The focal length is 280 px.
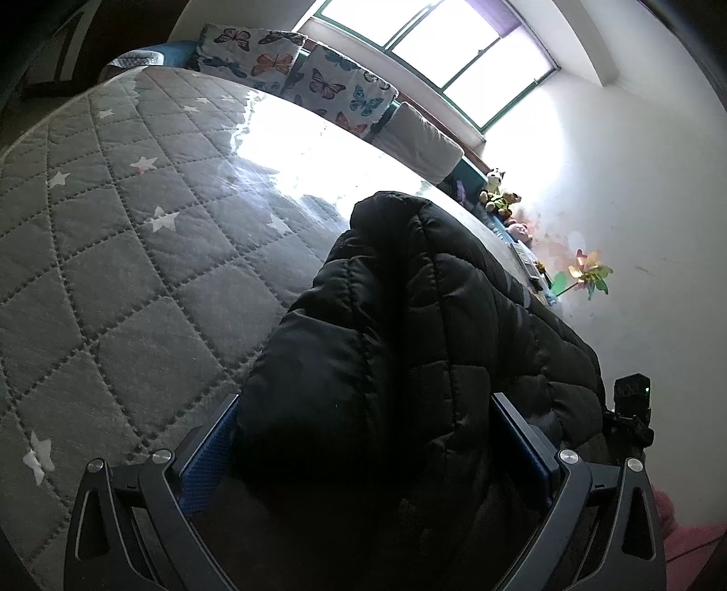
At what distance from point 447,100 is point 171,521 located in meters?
3.232

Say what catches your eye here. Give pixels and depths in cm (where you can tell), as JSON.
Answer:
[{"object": "pinwheel", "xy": [586, 273], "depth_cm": 127.2}, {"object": "pale cushion", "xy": [418, 146], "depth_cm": 165.9}, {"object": "black puffer jacket", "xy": [432, 318]}, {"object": "grey quilted bed", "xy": [136, 255], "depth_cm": 11.2}]

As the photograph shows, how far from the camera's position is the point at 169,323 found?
0.111 metres

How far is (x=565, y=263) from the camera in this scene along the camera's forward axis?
1.652 meters

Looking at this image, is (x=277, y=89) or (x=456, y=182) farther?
(x=456, y=182)

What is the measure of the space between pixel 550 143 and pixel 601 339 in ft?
5.970

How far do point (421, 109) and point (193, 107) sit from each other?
2265mm

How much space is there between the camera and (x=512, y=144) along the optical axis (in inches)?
85.18

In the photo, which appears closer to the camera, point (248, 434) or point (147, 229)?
point (248, 434)

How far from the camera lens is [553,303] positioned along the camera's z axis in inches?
64.04

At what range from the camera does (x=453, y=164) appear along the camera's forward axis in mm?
1812

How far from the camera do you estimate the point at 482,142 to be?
2.467 metres

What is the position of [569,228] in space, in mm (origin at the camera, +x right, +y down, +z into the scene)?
(1583, -670, 1644)

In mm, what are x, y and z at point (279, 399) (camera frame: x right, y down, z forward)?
(-31, 31, 97)

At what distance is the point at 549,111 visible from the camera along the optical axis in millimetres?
1765

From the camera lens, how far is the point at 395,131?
1584mm

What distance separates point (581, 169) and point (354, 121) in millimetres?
1856

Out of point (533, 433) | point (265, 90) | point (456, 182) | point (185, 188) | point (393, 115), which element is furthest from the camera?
point (456, 182)
